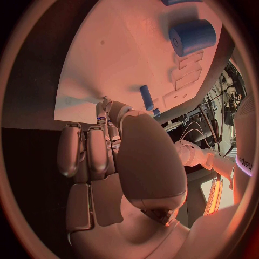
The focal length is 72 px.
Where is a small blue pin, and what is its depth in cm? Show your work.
Location: (147, 98)
Edge pixels: (142, 86), (150, 110)
Size in the image = sqrt((150 - 142)**2 + (110 - 86)**2) = 25 px
Actual size ~ 4.1 cm
Distance = focal length * actual size / size in the image = 72 * 4.1 / 25 = 11.8 cm
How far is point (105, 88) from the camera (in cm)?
11.8
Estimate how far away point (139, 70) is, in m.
0.103
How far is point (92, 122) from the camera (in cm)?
21.8
